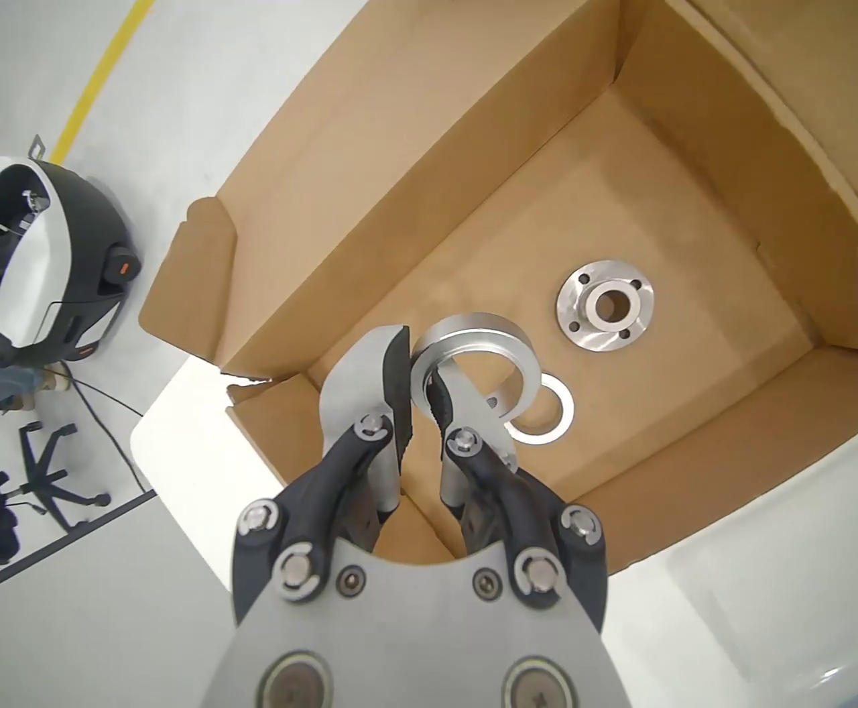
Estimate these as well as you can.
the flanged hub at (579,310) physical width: 5.7 cm.
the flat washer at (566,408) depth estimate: 20.7 cm.
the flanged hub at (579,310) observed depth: 19.3 cm.
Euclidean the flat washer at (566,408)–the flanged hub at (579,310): 6.3 cm.
